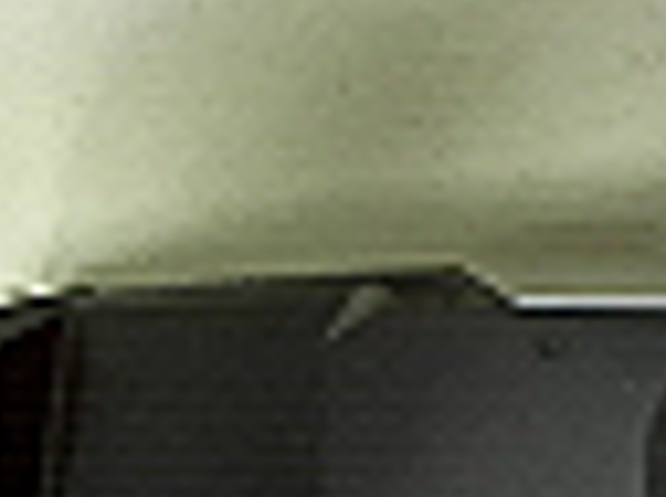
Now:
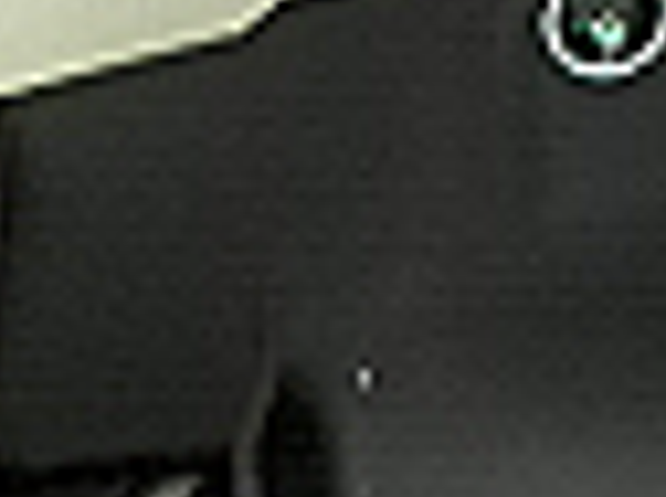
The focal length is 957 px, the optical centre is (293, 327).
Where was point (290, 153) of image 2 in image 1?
out of view
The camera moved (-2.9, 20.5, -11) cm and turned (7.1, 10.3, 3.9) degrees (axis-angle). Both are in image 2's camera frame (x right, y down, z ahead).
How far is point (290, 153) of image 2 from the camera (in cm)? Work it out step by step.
Match in image 1: out of view, so can't triangulate
Depth ≈ 45.2 cm
